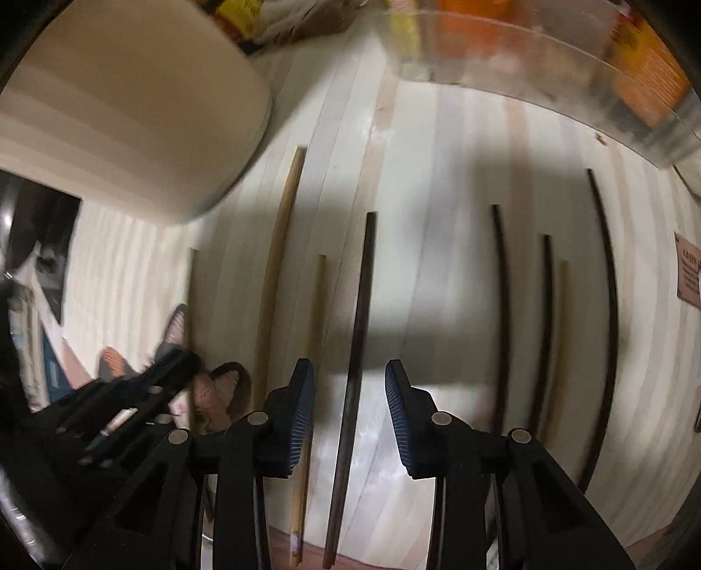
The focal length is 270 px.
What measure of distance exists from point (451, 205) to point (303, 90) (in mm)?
139

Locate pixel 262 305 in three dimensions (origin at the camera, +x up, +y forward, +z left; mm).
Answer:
(-5, 151, 51)

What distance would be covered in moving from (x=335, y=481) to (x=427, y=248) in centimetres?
14.0

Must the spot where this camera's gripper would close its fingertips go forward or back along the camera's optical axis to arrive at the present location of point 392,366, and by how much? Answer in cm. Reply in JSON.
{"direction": "back", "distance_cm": 2.2}

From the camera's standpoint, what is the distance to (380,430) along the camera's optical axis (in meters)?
0.129

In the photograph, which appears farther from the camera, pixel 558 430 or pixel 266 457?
pixel 558 430

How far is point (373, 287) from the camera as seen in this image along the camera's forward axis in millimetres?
134

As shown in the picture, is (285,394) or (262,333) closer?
(285,394)

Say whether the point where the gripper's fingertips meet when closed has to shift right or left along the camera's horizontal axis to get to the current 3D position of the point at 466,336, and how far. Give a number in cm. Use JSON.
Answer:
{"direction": "right", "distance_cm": 5.4}

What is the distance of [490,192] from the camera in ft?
0.393

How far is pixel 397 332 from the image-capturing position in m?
0.130

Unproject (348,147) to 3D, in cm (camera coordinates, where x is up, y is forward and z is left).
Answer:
(8.8, 14.2, 0.2)

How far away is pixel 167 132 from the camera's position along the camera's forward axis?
0.325 feet

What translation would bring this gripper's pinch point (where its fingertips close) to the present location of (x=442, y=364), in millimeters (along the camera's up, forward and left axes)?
(4, -6, -43)

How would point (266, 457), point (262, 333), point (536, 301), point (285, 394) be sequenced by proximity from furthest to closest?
point (262, 333), point (536, 301), point (285, 394), point (266, 457)

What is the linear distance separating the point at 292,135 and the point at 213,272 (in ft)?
0.344

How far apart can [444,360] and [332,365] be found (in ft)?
0.187

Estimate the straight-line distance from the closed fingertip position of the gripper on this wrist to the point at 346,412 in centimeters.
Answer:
2.5

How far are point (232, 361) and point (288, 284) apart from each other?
0.062m

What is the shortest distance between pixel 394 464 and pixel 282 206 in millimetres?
160

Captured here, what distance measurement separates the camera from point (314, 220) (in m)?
0.145

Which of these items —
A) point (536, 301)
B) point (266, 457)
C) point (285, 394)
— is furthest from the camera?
point (536, 301)

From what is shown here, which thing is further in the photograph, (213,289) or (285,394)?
(213,289)

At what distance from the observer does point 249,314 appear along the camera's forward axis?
15.3 cm

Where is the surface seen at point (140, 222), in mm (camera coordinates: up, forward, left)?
(73, 198, 204)

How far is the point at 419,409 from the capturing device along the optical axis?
0.080 metres

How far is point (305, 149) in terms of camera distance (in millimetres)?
150
